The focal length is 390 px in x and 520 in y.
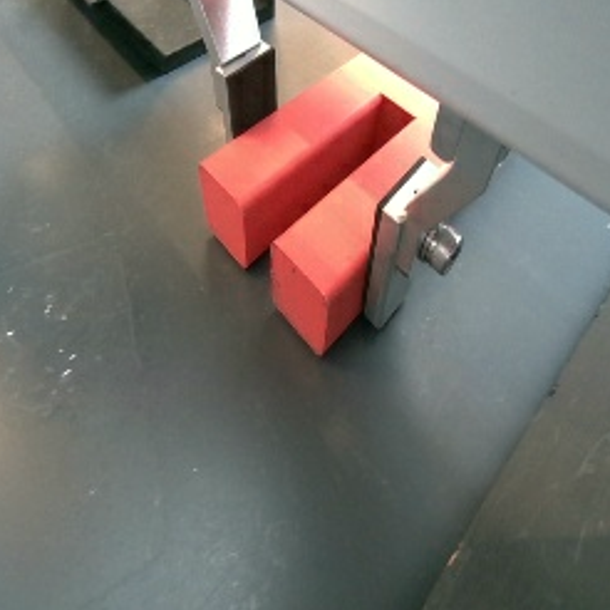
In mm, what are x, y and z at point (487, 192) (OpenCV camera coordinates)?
(81, -38, 173)

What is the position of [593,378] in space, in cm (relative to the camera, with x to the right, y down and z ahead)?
(8.5, 1.6, 11.5)

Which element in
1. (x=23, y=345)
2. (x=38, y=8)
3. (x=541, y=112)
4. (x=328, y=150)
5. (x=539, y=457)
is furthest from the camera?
(x=38, y=8)

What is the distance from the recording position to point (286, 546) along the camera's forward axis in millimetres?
103

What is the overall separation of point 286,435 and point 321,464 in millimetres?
12

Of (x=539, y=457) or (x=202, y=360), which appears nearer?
(x=539, y=457)

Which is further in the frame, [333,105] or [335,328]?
[333,105]

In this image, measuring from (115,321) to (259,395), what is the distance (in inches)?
2.16

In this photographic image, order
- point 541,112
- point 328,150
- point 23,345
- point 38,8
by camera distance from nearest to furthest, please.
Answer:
point 541,112 → point 23,345 → point 328,150 → point 38,8

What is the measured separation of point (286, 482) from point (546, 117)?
90 mm

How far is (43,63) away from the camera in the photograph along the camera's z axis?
7.93 inches

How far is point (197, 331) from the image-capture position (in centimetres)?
13.3

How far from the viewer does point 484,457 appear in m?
0.118

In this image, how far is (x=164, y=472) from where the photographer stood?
0.111 m

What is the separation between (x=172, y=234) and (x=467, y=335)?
0.115 m

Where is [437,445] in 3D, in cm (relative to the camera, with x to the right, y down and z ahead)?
(4.0, 3.2, 11.9)

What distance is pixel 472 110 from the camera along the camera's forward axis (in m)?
0.070

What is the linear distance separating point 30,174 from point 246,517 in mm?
145

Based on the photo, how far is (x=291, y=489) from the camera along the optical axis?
0.110 meters

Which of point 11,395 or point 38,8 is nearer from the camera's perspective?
point 11,395

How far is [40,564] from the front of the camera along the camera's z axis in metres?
0.098

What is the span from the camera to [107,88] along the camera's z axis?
0.638 ft

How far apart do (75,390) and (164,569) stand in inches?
2.05
